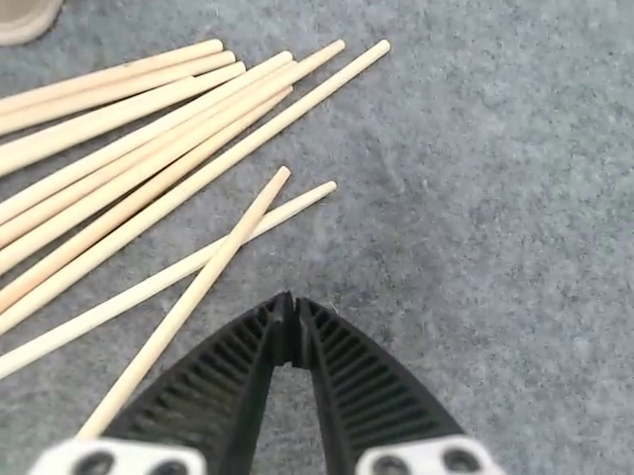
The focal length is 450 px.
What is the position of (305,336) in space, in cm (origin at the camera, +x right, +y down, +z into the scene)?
(-0.2, 2.7, 11.9)

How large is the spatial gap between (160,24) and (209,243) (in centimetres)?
8.9

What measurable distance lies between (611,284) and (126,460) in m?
0.21

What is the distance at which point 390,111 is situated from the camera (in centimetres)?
19.4

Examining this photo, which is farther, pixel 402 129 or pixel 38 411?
pixel 402 129

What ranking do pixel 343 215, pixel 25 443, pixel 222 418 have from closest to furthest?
pixel 222 418, pixel 25 443, pixel 343 215

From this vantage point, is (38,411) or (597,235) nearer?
(38,411)

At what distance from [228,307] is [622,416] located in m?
0.17

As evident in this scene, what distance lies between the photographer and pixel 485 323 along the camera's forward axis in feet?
0.59

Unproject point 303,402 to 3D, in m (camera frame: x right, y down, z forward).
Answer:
(-0.003, 0.057, 0.153)

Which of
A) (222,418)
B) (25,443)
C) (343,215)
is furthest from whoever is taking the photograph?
(343,215)

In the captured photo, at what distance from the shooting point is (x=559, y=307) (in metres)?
0.19

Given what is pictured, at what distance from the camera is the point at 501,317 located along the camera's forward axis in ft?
0.60

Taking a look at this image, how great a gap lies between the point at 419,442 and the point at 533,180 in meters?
0.16

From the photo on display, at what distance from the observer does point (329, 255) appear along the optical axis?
16.9 centimetres

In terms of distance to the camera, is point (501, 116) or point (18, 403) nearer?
point (18, 403)

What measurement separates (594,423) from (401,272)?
3.93 inches

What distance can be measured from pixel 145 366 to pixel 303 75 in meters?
0.12

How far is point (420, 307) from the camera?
0.569 ft

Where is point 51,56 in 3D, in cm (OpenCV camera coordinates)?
(-9.3, -6.3, 16.0)

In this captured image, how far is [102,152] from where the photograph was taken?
0.15 metres

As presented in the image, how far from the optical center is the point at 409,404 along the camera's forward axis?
3.48 inches

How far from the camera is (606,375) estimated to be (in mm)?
188
